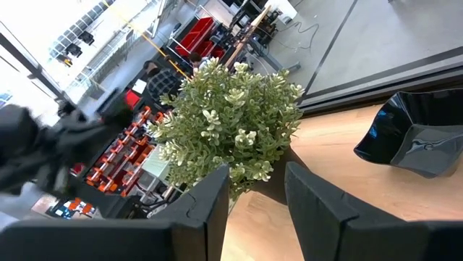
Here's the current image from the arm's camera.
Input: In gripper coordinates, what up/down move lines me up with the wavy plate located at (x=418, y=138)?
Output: down by 3.8 cm
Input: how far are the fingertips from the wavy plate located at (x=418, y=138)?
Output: 23.4 cm
